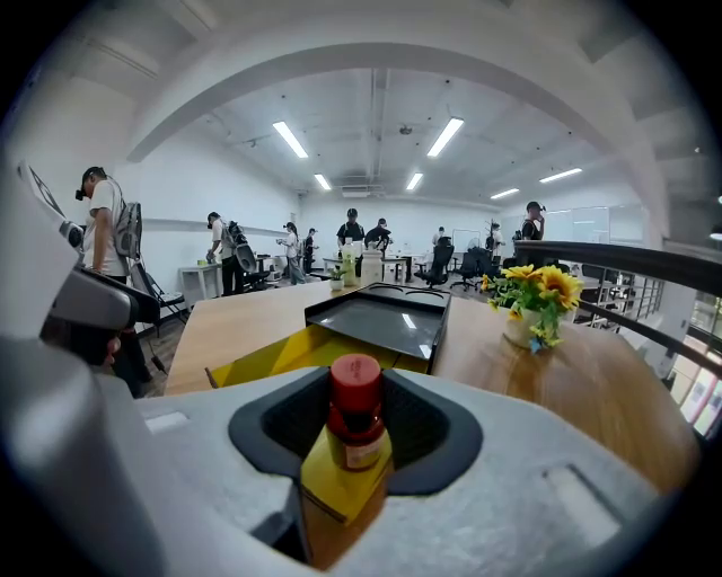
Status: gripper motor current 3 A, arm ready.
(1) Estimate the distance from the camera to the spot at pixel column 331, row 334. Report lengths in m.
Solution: 0.31m.
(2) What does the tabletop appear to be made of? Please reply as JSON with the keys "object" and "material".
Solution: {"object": "tabletop", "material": "wood"}
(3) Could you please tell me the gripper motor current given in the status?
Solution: It is 3 A.
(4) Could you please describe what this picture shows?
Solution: A gripper is around a small red-capped bottle above a wooden table with a dark tray and a pot of yellow flowers, while several people stand in the bright room behind.
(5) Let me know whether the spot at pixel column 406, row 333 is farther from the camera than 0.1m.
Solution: Yep.
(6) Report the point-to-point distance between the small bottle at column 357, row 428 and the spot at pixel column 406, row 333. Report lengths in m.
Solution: 0.16m.
